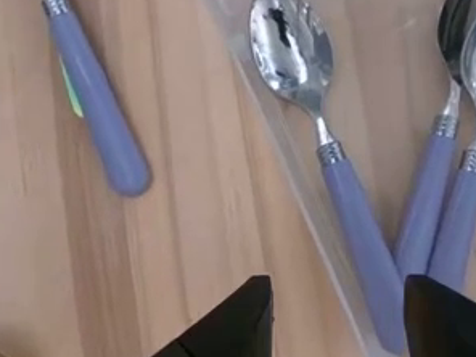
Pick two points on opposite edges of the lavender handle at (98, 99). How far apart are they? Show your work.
Actual size ≈ 8.9 cm
Edge pixels: (63, 11), (137, 194)
Apparent size = sqrt((137 - 63)^2 + (194 - 11)^2) = 197 px
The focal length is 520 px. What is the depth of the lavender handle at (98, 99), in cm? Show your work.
Distance from the camera = focal length * actual size / apparent size = 520 * 8.9 / 197 = 23.5 cm
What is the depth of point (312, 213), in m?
0.24
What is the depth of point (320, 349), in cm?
23.7
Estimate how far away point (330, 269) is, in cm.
23.9
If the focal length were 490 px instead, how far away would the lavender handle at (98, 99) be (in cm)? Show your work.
Distance from the camera = focal length * actual size / apparent size = 490 * 8.9 / 197 = 22.1 cm
